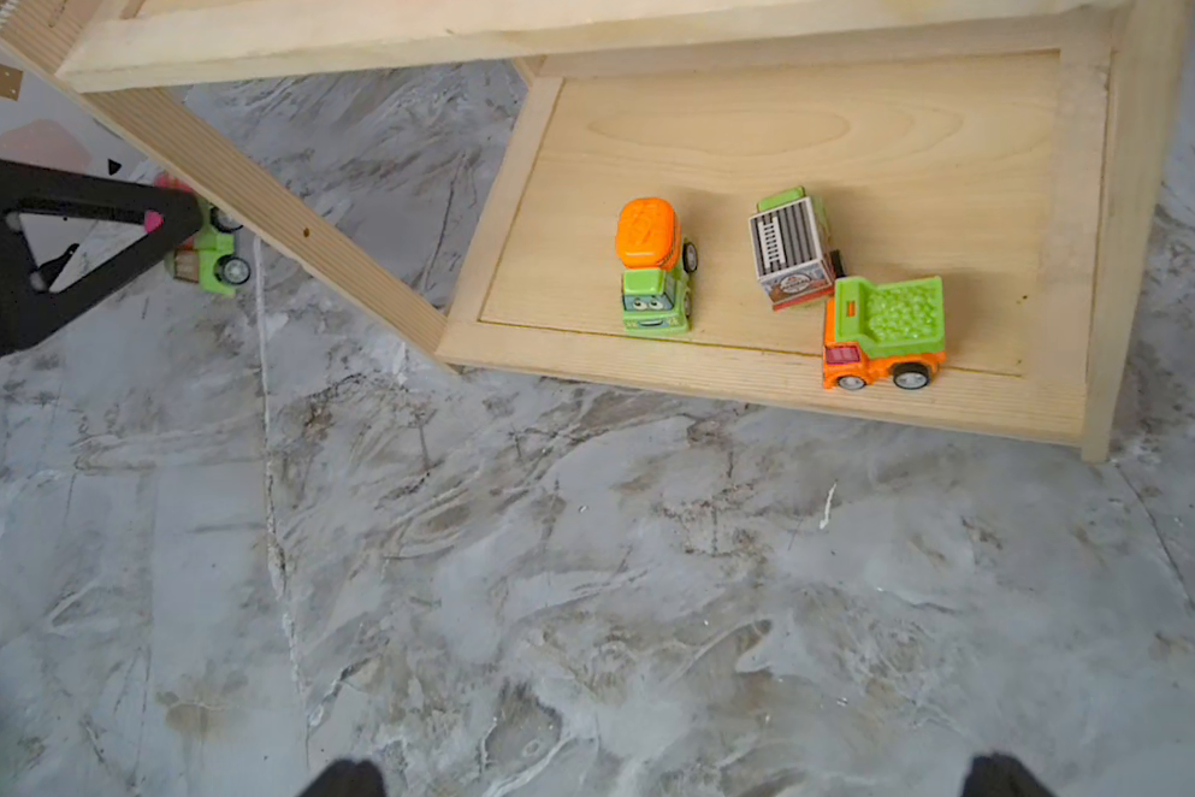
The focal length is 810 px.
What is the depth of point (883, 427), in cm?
32.6
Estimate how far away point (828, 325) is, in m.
0.299
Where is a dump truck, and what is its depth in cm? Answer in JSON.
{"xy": [881, 329], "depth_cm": 28.8}
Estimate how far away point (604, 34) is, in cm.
16.5
